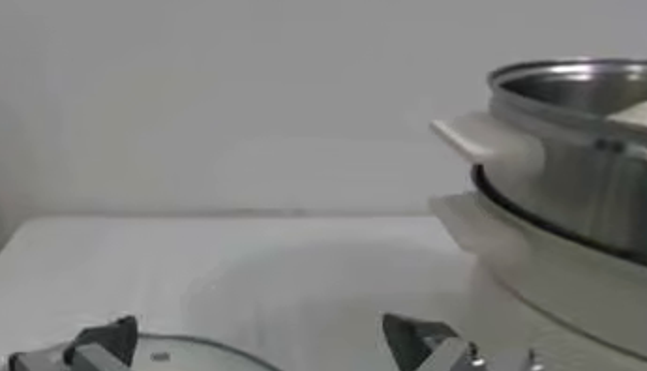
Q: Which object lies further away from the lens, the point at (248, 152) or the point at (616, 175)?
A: The point at (248, 152).
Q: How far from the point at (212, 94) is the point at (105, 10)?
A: Roughly 153 mm.
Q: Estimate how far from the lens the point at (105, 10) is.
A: Roughly 662 mm.
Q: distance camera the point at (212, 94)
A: Roughly 712 mm.
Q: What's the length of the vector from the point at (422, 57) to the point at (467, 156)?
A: Roughly 363 mm.
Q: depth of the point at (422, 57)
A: Roughly 731 mm.
